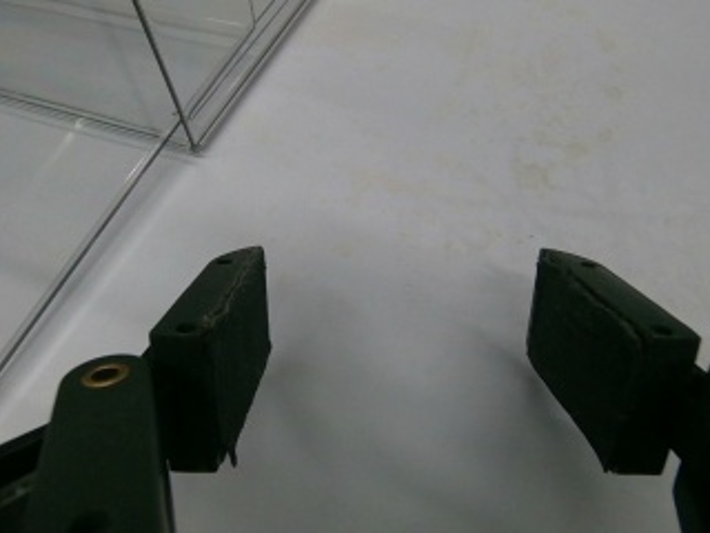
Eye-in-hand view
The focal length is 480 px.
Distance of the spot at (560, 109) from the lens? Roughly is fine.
Approx. 16cm.
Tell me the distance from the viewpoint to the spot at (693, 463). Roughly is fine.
Approx. 6cm.
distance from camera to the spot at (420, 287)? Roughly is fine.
Approx. 12cm.
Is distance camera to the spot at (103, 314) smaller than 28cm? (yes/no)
Yes.
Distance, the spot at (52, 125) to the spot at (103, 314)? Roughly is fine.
Approx. 8cm.
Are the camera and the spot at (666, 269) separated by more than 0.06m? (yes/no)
Yes.
